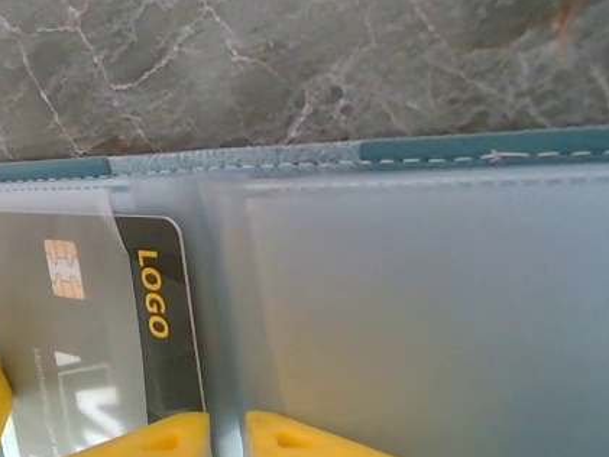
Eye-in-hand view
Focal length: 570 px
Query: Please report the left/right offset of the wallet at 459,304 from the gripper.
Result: 2.9 centimetres to the right.
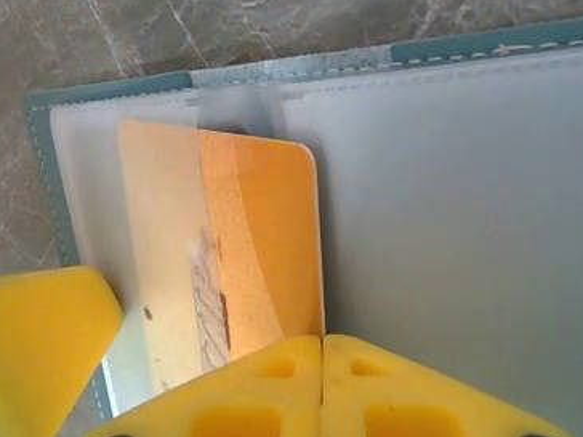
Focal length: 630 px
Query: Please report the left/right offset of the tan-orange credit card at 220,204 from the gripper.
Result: 1.8 centimetres to the left.
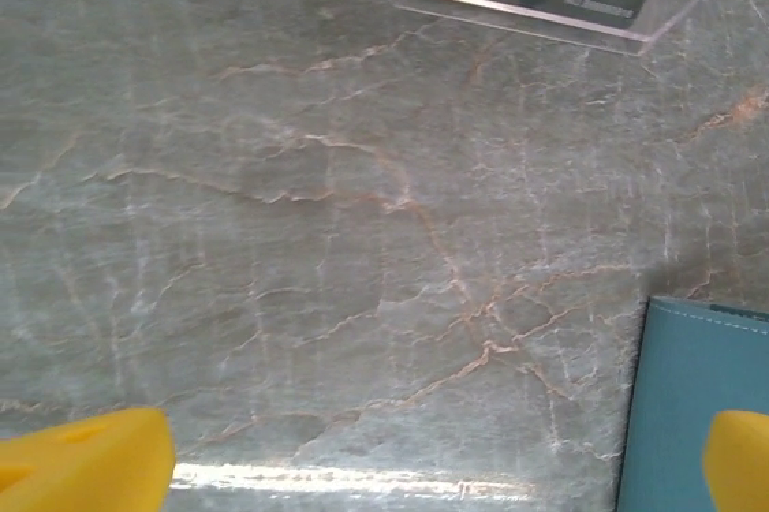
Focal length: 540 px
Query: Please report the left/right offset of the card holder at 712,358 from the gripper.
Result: 10.3 centimetres to the right.
